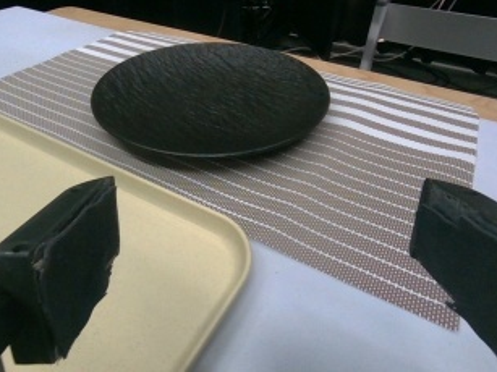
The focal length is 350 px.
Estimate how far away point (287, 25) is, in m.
2.037
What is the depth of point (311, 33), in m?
1.757
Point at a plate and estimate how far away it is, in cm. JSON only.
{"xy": [211, 97], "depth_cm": 32.9}
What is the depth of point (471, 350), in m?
0.164
